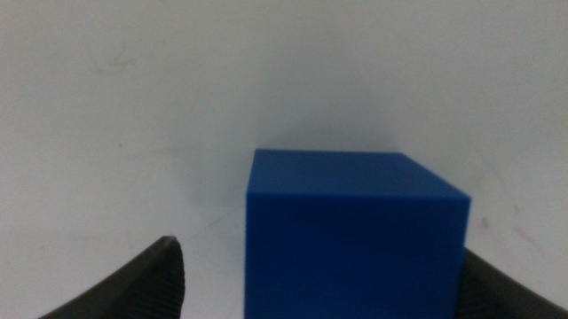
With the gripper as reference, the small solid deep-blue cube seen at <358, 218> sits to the right.
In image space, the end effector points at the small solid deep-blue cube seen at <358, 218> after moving up.
